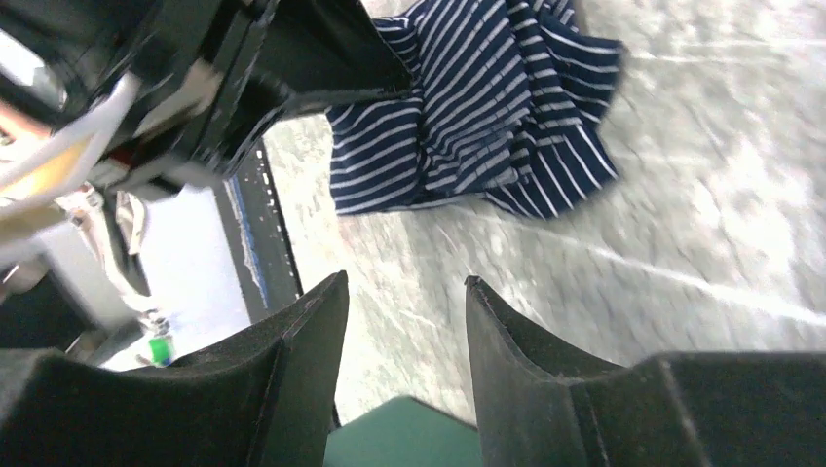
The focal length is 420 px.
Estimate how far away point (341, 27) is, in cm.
17.0
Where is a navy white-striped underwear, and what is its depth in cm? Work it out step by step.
Pixel: (486, 136)
Edge pixels: (353, 105), (606, 110)
Apparent size = √((606 − 353)² + (110 − 105)²) = 253 px
Actual size ≈ 10.6 cm
Distance from the camera = focal length × actual size / apparent size = 420 × 10.6 / 253 = 17.6 cm
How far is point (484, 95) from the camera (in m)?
0.17
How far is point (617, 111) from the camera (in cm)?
15.6
